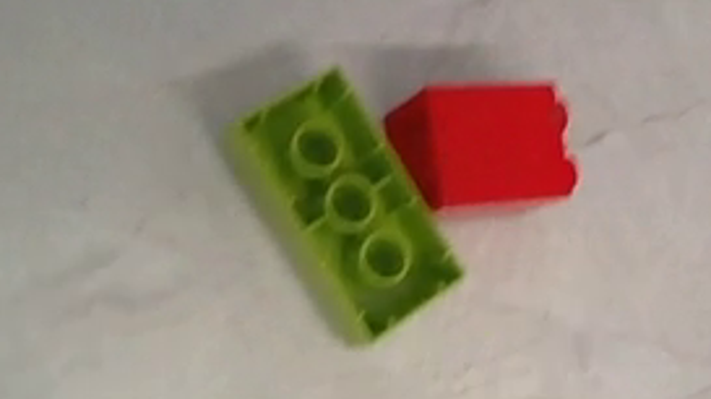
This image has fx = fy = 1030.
Would tapping the red brick @ (480, 147) from the right move it closer to the middle of the image?
1: yes
2: no
1
If the robot clears objects from left to right in the image, which does it pick first, the red brick @ (480, 147) or the lime green brick @ (342, 209)?
1: the lime green brick
2: the red brick
1
